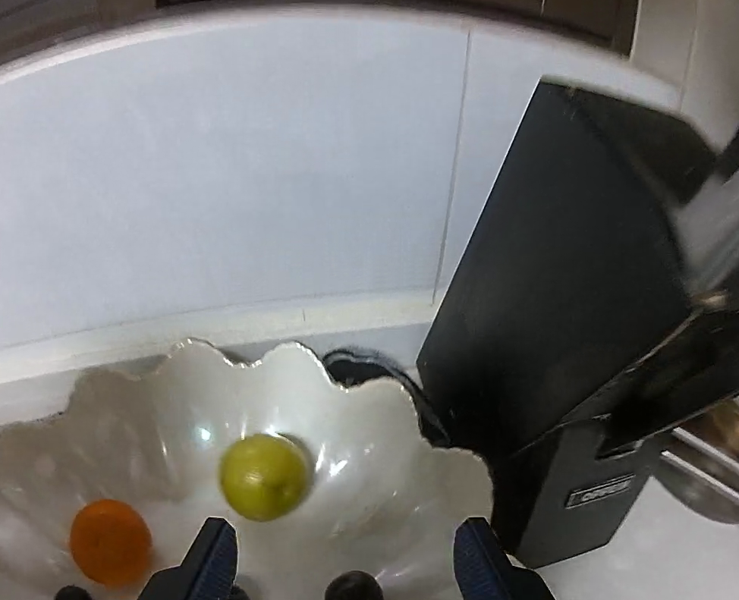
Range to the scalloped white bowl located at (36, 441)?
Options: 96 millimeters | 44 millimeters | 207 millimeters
207 millimeters
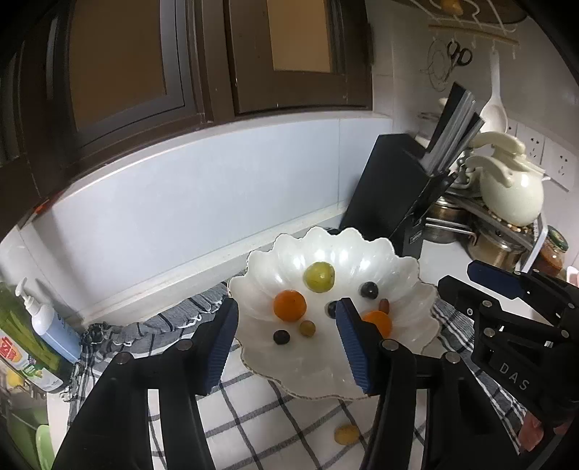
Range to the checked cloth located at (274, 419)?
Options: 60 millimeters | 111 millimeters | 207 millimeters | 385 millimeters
207 millimeters
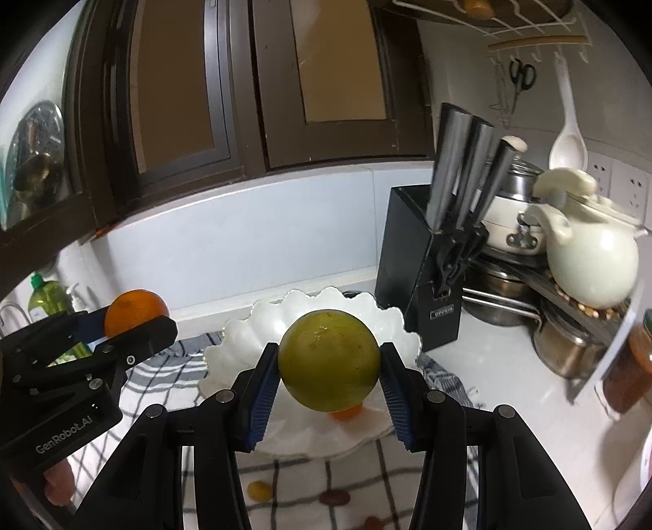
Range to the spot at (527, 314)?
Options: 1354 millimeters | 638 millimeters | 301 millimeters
301 millimeters
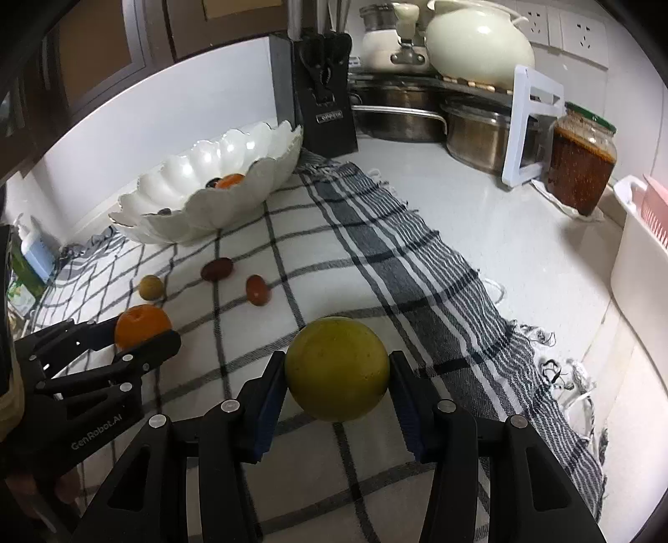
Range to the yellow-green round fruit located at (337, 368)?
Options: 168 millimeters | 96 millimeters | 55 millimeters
96 millimeters
